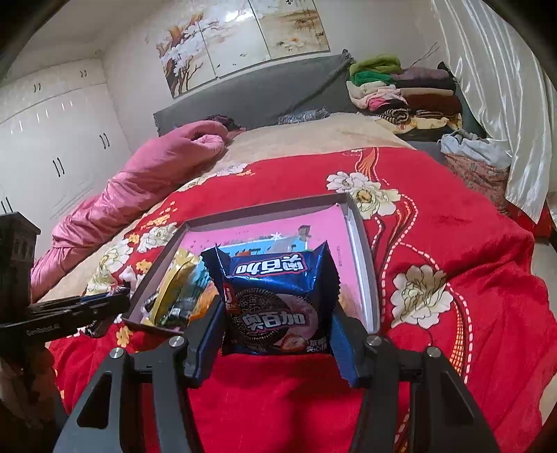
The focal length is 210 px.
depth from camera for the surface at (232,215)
36.5 cm
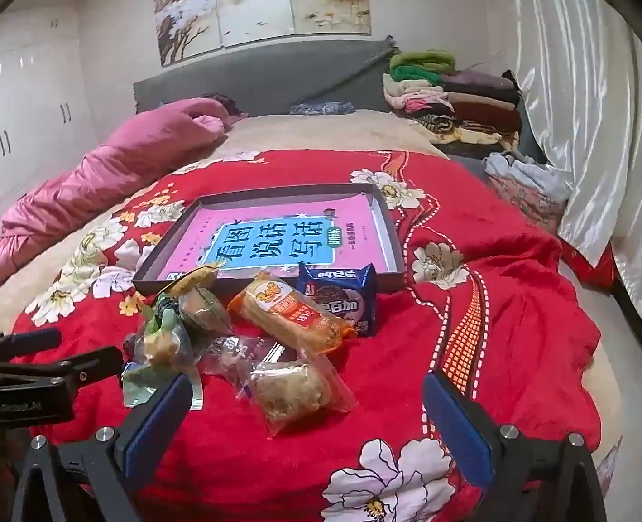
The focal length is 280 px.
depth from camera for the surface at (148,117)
71.9 cm
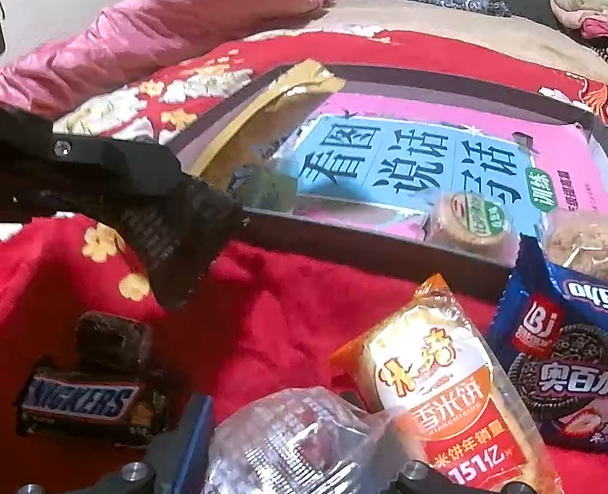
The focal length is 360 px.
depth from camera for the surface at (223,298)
15.1 cm
